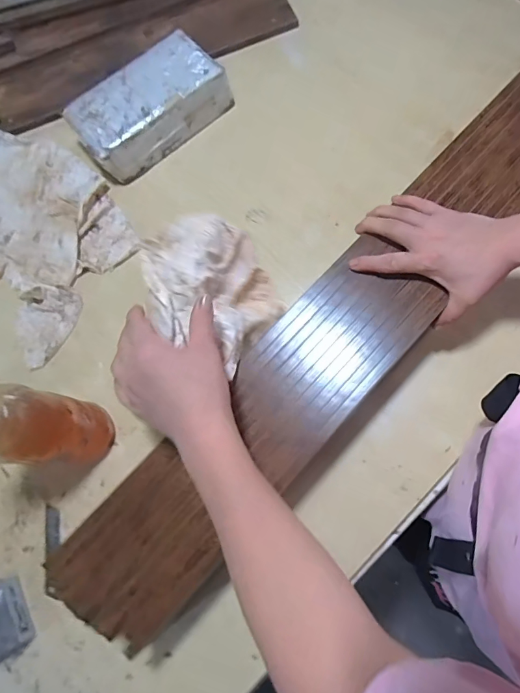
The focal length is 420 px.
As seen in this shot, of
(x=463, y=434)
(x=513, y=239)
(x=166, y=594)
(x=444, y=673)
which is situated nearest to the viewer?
(x=444, y=673)

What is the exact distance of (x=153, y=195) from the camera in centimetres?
61.6

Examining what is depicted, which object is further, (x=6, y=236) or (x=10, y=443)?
(x=6, y=236)

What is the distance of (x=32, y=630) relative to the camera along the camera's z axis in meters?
0.501

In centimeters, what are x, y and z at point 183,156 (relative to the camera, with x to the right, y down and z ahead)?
(-9.3, -27.2, 62.7)

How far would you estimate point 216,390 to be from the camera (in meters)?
0.353

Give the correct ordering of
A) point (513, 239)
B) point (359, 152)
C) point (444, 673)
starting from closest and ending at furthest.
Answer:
1. point (444, 673)
2. point (513, 239)
3. point (359, 152)

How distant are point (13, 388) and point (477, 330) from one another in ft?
1.643

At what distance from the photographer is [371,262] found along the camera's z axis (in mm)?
422

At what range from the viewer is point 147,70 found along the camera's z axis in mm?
596

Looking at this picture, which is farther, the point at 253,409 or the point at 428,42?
the point at 428,42

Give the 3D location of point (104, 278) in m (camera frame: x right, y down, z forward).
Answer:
(-0.190, -0.091, 0.602)

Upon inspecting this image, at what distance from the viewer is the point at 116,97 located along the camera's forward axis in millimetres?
592

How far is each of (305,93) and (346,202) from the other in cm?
19.7

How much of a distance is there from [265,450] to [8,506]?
0.337 meters

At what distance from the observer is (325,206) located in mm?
558

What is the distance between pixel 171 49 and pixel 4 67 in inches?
10.95

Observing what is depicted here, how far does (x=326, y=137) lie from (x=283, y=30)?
0.649 ft

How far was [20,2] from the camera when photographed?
2.378 ft

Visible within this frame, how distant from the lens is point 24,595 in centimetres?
51.5

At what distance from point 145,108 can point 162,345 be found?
0.384 metres

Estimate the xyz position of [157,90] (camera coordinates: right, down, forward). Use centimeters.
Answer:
(-12.0, -33.7, 58.4)
